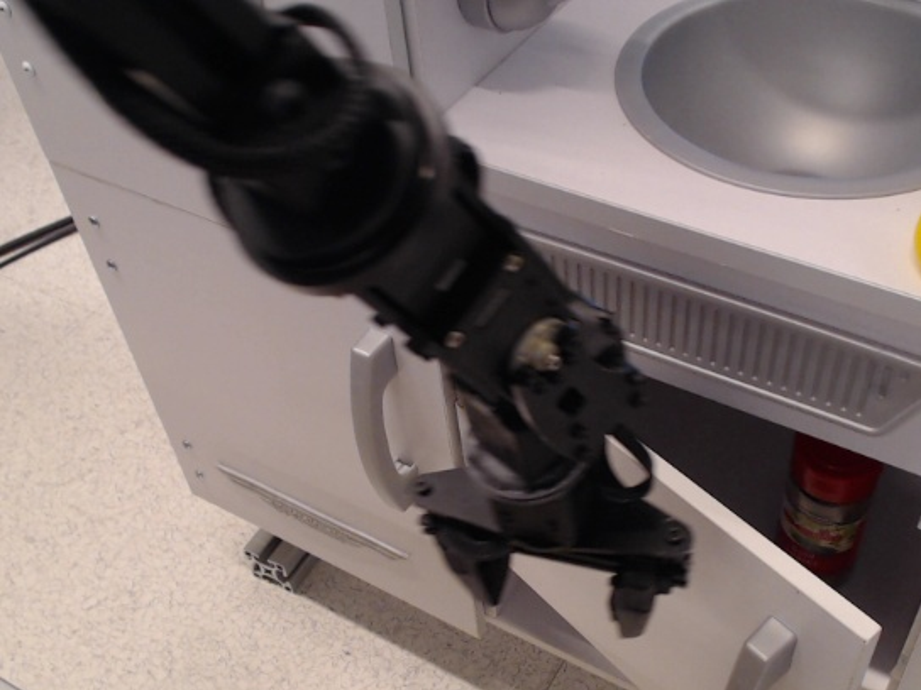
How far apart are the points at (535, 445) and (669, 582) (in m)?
0.097
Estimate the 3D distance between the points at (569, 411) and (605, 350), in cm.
2.2
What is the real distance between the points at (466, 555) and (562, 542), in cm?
4.4
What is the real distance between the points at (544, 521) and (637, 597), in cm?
4.9
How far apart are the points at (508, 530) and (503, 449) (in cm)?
5.7
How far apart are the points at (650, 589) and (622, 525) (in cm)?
2.5
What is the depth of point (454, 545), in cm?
37.3
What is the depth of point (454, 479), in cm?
37.1
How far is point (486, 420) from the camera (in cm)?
29.8
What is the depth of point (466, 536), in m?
0.376
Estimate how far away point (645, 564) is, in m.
0.357
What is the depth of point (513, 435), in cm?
28.8
